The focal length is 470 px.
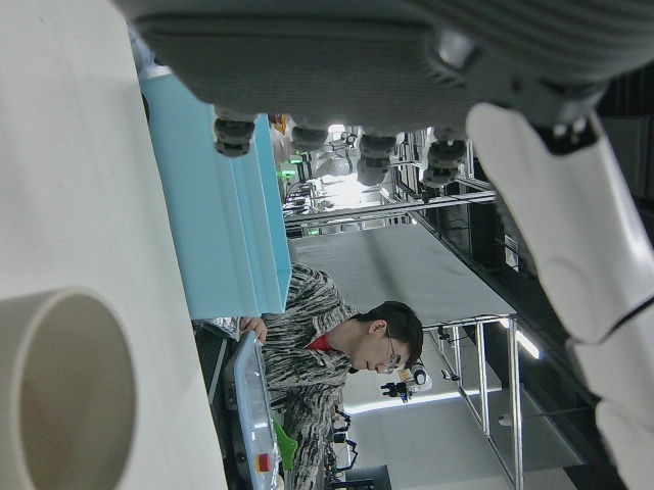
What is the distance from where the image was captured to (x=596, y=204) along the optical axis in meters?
0.091

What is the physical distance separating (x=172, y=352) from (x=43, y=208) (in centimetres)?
25.1

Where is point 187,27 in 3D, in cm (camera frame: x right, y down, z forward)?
(-2.4, -3.6, 7.9)

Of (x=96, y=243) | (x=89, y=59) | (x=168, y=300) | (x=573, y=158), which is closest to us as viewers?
(x=573, y=158)

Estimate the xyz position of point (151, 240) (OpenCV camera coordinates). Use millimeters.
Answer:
(-194, -3, 518)

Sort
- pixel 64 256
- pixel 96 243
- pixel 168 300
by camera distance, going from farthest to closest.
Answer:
pixel 168 300 → pixel 96 243 → pixel 64 256

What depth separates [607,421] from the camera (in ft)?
0.425

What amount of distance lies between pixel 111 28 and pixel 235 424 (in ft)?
1.961

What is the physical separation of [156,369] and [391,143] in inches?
15.83

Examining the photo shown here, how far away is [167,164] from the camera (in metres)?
0.571

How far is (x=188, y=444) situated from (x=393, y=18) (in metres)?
0.568

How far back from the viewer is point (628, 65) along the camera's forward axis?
0.065 meters

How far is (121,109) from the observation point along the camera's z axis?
0.482 m

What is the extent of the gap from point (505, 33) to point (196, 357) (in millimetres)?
610

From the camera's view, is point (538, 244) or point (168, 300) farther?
point (168, 300)

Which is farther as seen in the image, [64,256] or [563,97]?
[64,256]

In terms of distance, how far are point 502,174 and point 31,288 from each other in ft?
1.029

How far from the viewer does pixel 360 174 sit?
21.3 centimetres

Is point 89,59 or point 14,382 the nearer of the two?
point 14,382

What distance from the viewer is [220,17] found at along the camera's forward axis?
0.077 m

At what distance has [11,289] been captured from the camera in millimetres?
287

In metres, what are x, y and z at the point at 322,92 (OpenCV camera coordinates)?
(-0.001, -0.028, 0.089)

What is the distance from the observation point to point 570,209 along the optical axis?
9.2cm
